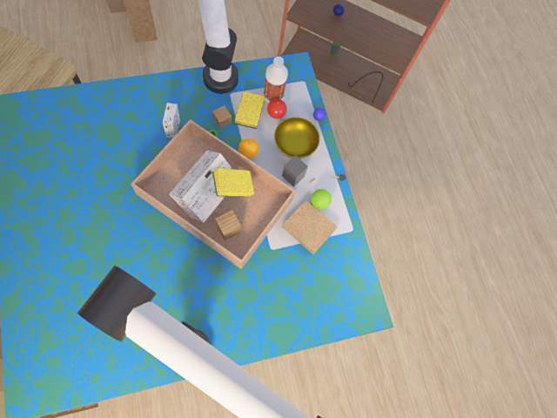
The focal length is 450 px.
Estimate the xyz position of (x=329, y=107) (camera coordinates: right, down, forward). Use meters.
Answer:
(0.275, -0.548, 2.454)

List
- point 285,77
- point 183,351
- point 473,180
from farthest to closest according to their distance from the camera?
point 473,180 → point 285,77 → point 183,351

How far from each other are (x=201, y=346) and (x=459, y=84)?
2403 mm

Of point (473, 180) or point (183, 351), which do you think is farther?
point (473, 180)

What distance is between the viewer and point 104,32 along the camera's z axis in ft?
8.135

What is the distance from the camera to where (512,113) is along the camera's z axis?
255.6cm

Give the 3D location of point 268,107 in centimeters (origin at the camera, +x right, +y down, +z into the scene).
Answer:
(-3.1, -31.7, 142.1)

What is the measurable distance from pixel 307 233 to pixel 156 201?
43.5 cm

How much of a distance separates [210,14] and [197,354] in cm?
88.2

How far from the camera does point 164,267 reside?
126.6 centimetres

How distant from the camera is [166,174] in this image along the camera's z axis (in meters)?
1.355

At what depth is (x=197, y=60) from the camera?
8.123ft

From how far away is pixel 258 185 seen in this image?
137.1 centimetres

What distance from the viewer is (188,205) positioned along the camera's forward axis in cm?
122.4

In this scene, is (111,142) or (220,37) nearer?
(220,37)

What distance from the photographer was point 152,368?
1174 mm

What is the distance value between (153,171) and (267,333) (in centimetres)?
56.6

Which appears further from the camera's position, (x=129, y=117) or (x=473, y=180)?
(x=473, y=180)

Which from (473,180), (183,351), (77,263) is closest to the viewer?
(183,351)

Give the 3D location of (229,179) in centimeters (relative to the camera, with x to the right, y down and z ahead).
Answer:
(-13.5, -8.0, 124.9)

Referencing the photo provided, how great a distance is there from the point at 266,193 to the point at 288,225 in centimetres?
12.5

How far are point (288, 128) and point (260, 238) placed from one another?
0.395m

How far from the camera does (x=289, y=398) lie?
1938 millimetres
